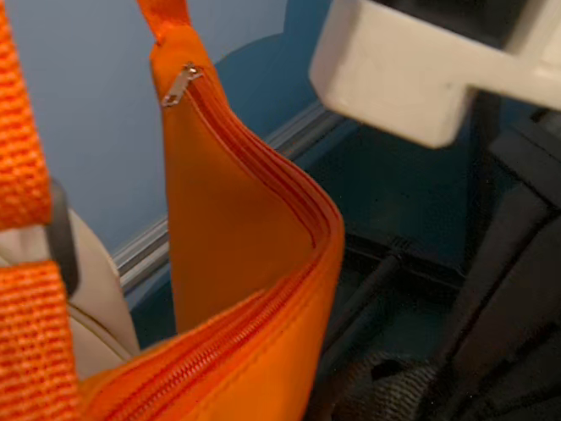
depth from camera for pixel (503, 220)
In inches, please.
6.7 inches.
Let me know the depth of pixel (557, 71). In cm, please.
11.1 centimeters.
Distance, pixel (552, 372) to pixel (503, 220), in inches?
1.6 inches.
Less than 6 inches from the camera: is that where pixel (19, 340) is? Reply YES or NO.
YES.
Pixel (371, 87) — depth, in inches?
4.6 inches.
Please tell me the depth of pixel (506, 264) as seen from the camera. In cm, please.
16.2 centimeters.
